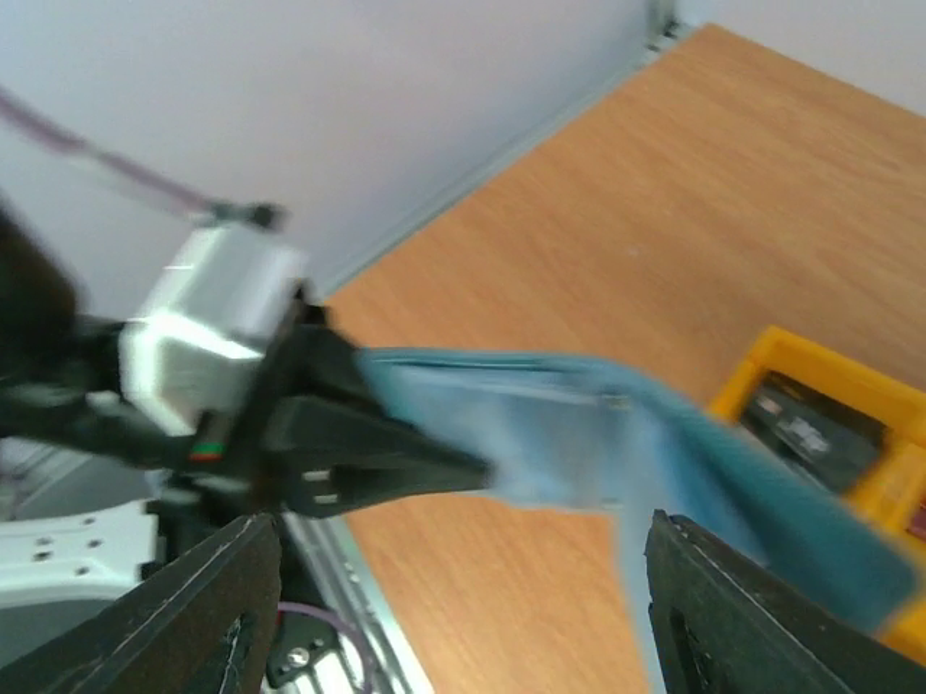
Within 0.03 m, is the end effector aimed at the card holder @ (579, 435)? No.
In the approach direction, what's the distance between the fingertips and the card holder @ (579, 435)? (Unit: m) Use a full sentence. Projected onto the approach axis, the distance from the fingertips to the card holder @ (579, 435) comes to 0.069 m.
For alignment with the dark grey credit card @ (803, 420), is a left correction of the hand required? No.
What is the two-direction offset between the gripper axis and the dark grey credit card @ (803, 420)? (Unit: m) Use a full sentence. In the tool frame, pointing the fingers straight at the dark grey credit card @ (803, 420) calls for a shift of 0.259 m right and 0.168 m down.
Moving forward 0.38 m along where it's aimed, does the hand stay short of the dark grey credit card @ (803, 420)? No.
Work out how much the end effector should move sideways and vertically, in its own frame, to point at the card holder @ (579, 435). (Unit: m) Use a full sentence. The in-plane displacement from the gripper axis to the card holder @ (579, 435) amounts to 0.034 m right and 0.026 m down.
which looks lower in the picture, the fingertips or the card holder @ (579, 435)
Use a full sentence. In the picture, the fingertips appear lower than the card holder @ (579, 435).
